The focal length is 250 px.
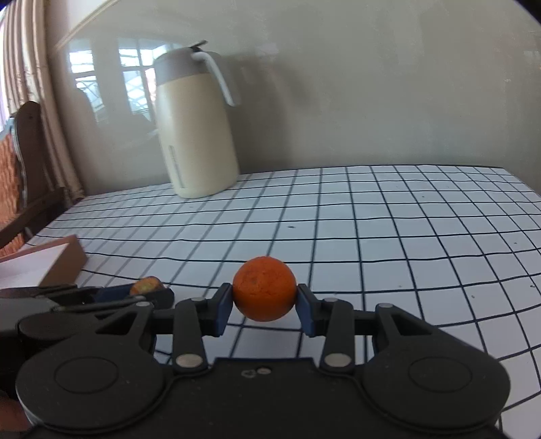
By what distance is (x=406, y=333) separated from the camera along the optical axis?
0.241 feet

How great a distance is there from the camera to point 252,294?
0.434ft

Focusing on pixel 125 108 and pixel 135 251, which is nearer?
pixel 135 251

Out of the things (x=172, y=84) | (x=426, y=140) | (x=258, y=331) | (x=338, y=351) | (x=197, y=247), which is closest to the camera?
(x=338, y=351)

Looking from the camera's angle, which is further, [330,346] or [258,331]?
[258,331]

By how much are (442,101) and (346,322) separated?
1.671 feet

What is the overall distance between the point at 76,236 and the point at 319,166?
0.458 metres

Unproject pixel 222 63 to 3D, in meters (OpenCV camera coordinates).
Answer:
(-0.069, -0.268, 0.335)

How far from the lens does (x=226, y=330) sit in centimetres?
18.7

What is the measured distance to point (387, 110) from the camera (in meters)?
0.403

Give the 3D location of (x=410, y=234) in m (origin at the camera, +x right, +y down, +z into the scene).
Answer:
(0.159, 0.004, 0.246)

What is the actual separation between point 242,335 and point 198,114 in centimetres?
34.5

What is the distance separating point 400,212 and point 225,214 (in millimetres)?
242

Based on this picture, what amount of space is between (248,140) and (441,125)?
406mm

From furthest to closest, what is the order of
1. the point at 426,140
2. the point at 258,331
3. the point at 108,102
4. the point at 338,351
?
the point at 108,102 > the point at 426,140 > the point at 258,331 > the point at 338,351

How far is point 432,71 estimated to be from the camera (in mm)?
331

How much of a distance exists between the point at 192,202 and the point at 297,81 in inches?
11.76

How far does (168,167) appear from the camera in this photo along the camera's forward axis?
0.433 metres

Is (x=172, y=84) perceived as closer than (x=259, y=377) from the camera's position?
No

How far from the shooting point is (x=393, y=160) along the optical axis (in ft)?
1.471

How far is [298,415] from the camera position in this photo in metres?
0.040

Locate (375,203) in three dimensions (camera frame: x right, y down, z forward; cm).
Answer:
(14.6, -3.7, 31.6)

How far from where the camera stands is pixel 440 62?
0.315 meters
